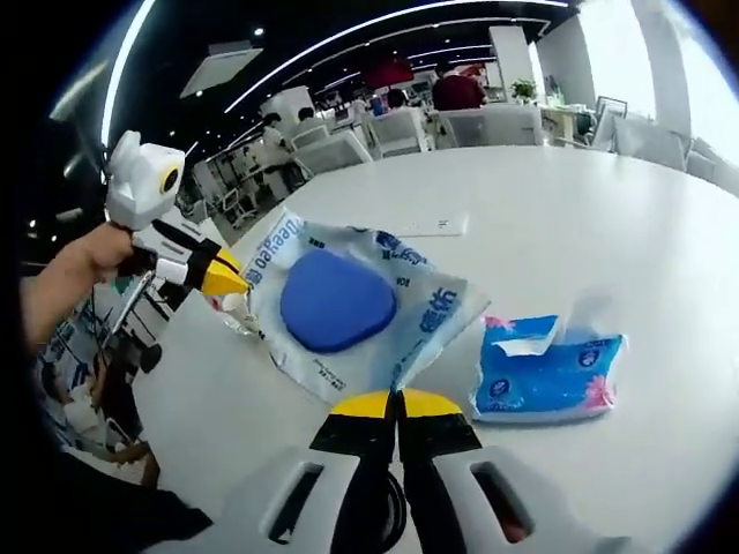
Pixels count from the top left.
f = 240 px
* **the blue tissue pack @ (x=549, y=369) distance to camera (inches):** 6
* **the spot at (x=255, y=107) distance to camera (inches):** 147
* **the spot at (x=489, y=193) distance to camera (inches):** 19
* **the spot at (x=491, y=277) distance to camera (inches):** 12
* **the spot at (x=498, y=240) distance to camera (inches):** 14
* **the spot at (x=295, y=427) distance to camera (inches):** 9
